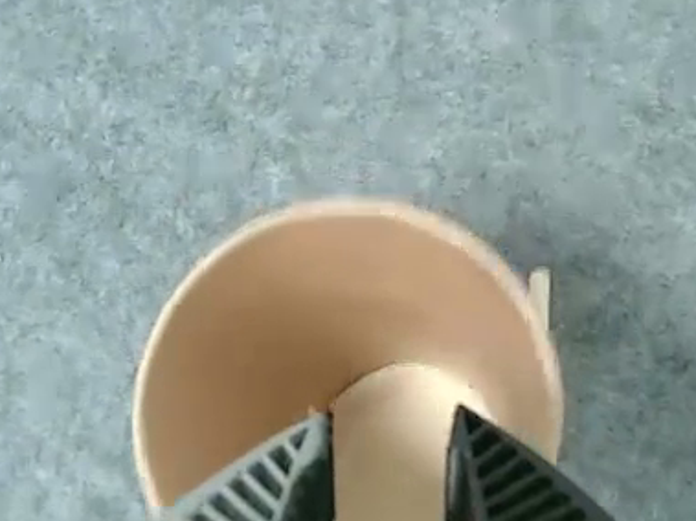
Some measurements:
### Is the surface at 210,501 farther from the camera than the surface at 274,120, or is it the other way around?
surface at 274,120

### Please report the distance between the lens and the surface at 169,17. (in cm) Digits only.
30.5

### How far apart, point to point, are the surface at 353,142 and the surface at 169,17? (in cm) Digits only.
8.6

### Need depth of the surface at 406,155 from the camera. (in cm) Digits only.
26.8

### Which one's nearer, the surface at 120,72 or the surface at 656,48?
surface at 656,48

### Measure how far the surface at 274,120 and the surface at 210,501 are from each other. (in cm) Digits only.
19.7

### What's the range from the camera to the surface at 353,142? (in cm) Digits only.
27.4

